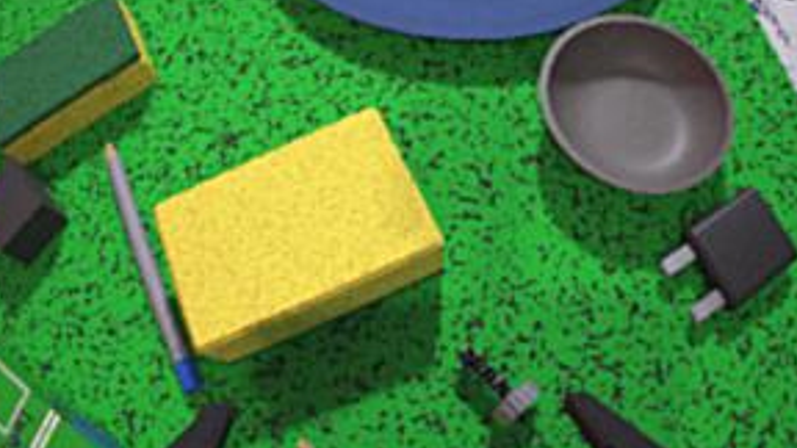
Query: Where is point (377, 142) relative to my fingertips, in my own frame?
[1] 0 cm left / 6 cm down / 9 cm forward
[2] 0 cm left / 6 cm up / 9 cm forward
Result: [2]
Query: Where is the pen relative to my fingertips, in my own frame?
[1] 10 cm right / 0 cm up / 11 cm forward
[2] 10 cm left / 0 cm up / 11 cm forward
Result: [2]
Query: Where is the block at pixel (17, 214) relative to my fingertips, in my own frame?
[1] 17 cm right / 3 cm up / 12 cm forward
[2] 17 cm left / 3 cm up / 12 cm forward
[3] 17 cm left / 3 cm down / 12 cm forward
[4] 17 cm right / 3 cm down / 12 cm forward
Result: [2]
Query: Where is the bowl at pixel (637, 103) relative to my fingertips, in my own frame?
[1] 11 cm left / 8 cm up / 12 cm forward
[2] 11 cm right / 8 cm down / 12 cm forward
[3] 11 cm right / 8 cm up / 12 cm forward
[4] 11 cm left / 8 cm down / 12 cm forward
Result: [3]
Query: Where is the sponge at pixel (297, 239) relative to my fingertips, in my own frame?
[1] 3 cm right / 3 cm down / 8 cm forward
[2] 3 cm right / 3 cm up / 8 cm forward
[3] 3 cm left / 3 cm down / 8 cm forward
[4] 3 cm left / 3 cm up / 8 cm forward
Result: [4]
Query: Where is the charger relative to my fingertips, in my own frame?
[1] 14 cm left / 2 cm up / 7 cm forward
[2] 14 cm right / 2 cm up / 7 cm forward
Result: [2]
Query: how far from the bolt at pixel (507, 396) are the gripper tips right now
[1] 8 cm
[2] 12 cm
[3] 20 cm
[4] 5 cm
Result: [1]
